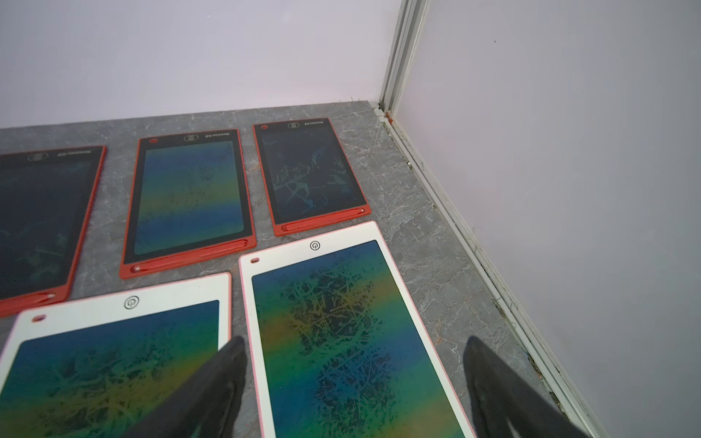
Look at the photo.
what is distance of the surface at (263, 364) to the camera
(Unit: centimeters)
25.2 cm
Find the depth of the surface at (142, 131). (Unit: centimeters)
41.0 cm
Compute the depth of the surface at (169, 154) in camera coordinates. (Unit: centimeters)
38.7 cm
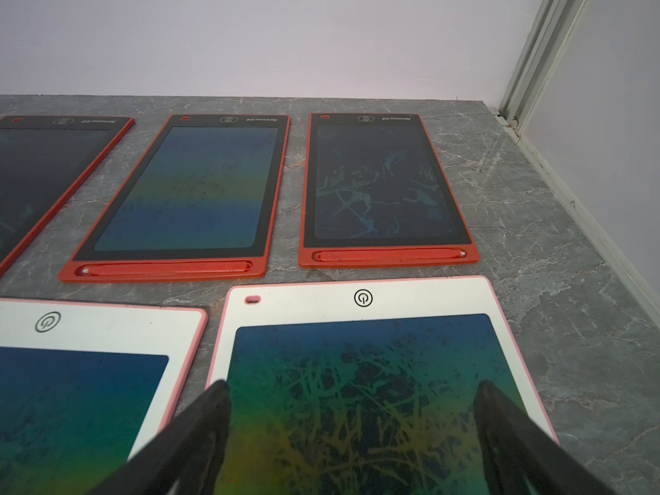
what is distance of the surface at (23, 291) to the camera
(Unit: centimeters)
21.0 cm
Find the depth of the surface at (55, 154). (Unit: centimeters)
30.9 cm
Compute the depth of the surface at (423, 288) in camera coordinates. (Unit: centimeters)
19.8 cm
